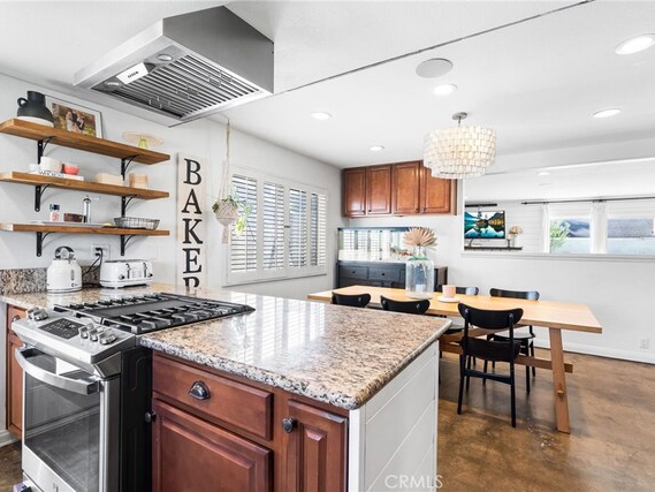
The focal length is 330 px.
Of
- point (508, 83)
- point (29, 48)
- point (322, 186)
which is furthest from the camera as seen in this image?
point (322, 186)

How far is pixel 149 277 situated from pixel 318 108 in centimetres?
188

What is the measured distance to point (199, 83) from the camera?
1470mm

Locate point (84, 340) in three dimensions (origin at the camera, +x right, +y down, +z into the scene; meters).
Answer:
(-0.85, 0.33, 1.20)

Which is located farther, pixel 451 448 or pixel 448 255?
pixel 448 255

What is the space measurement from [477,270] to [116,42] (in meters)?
4.22

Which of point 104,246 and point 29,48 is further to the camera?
point 104,246

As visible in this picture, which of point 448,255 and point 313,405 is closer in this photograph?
point 313,405

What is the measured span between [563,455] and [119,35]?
3447mm

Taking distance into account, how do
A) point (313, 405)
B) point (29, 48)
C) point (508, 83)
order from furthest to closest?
point (508, 83) → point (29, 48) → point (313, 405)

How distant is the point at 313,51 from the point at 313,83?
1.41 ft

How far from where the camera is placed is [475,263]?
4.33 metres

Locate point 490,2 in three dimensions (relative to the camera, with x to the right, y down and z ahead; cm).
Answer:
(72, -107, 144)

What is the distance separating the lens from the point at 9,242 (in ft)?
6.96

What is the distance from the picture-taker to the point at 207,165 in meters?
3.19

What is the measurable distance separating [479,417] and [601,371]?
1.86 m

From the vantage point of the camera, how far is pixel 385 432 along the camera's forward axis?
894 millimetres

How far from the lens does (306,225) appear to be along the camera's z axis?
4.41 metres

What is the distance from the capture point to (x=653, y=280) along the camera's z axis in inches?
137

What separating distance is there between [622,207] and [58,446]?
6.19m

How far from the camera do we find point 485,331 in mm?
2661

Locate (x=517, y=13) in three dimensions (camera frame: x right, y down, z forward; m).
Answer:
(0.88, -1.07, 1.51)

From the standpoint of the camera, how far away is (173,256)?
293 centimetres
